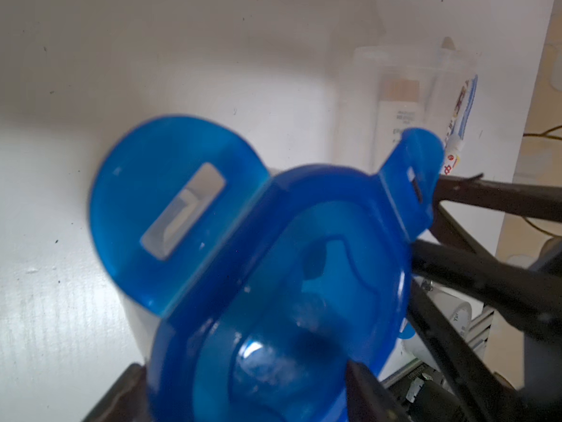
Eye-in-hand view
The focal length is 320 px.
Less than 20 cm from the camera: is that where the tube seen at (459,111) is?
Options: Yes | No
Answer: No
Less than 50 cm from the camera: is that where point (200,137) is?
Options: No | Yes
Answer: Yes
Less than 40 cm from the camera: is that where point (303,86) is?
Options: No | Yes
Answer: Yes
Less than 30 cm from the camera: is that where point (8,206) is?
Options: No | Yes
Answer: Yes
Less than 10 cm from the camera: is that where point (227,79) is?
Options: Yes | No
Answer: No
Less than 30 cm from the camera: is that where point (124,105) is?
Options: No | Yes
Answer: Yes
